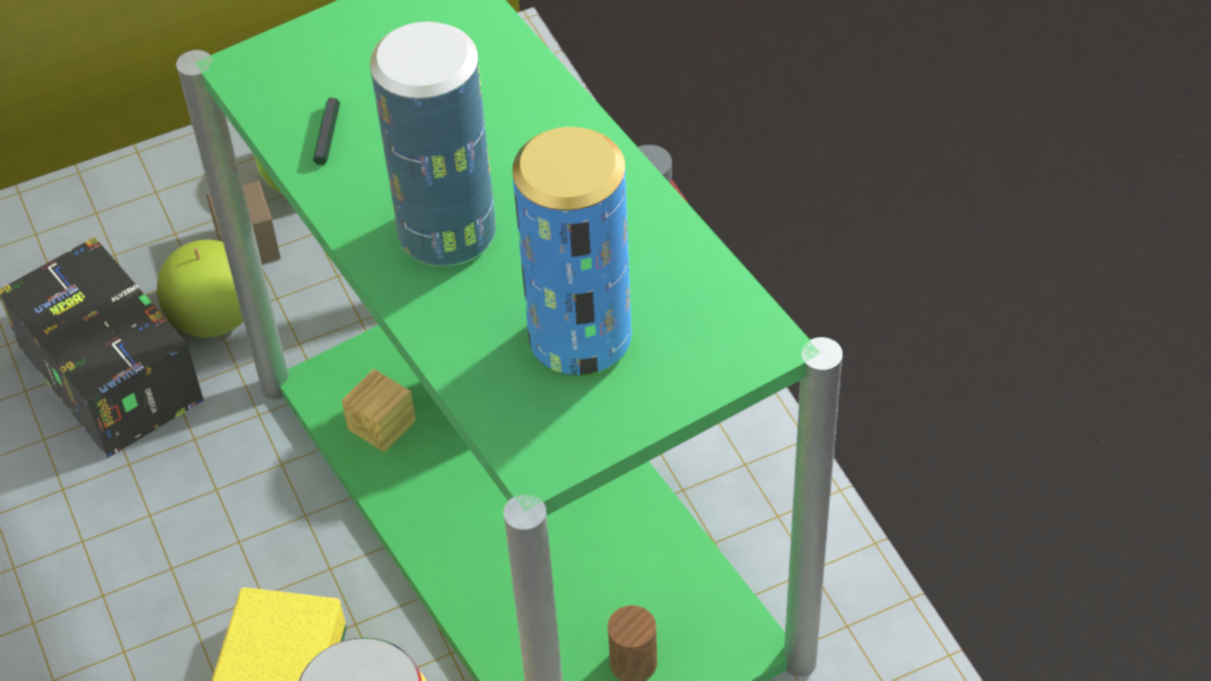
Estimate the camera's range to the box @ column 101, row 346. I need it in m. Just the number. 1.44
Give me the depth of the can @ column 434, row 142. I need it in m. Just the number. 1.07
How far back from the lens is the cylinder @ column 632, row 643 in m? Just the number. 1.29
The spot at column 809, row 602 — depth in m? Just the number. 1.27
Estimate, in the real 3D scene, the distance from the can @ column 434, row 142 to the cylinder @ column 632, row 643. I need it in m. Just the number. 0.37
Checking: how far is the spot at column 7, row 552 from my camera right now in m? Just the number. 1.42
Quick one: the spot at column 600, row 46 or the spot at column 309, row 71, which is farther out from the camera? spot at column 600, row 46
